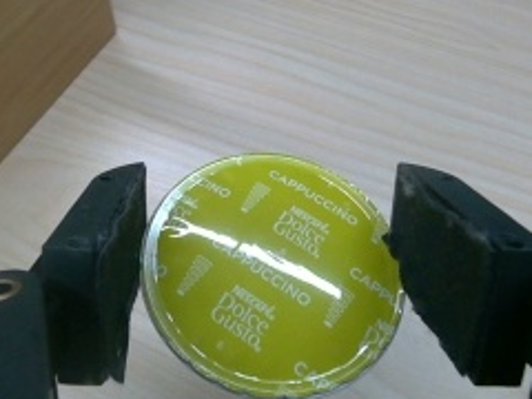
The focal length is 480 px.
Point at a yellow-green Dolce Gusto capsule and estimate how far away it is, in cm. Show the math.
Position in the image: (275, 295)
Endpoints: (142, 278), (397, 278)
Apparent size = 397 − 142 = 255 px
True size ≈ 4.5 cm
Depth = focal length × true size ÷ apparent size = 480 × 4.5 ÷ 255 = 8.5 cm
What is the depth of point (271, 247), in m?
0.085
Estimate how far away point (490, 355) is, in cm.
6.8
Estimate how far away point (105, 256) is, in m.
0.068
